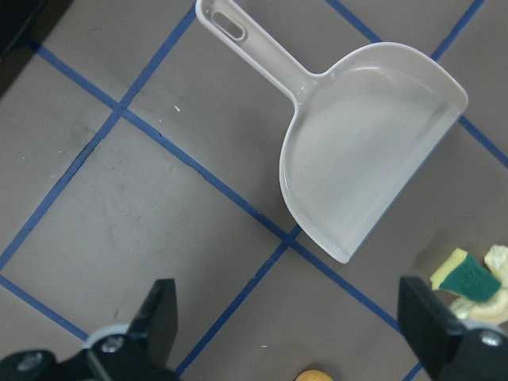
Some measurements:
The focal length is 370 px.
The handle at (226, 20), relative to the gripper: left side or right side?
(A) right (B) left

B

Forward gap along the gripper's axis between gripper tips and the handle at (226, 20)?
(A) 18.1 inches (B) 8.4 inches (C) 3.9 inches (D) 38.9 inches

B

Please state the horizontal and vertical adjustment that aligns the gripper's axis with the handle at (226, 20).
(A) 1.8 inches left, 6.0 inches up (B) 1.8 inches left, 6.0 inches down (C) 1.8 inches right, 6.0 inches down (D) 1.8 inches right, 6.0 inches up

A

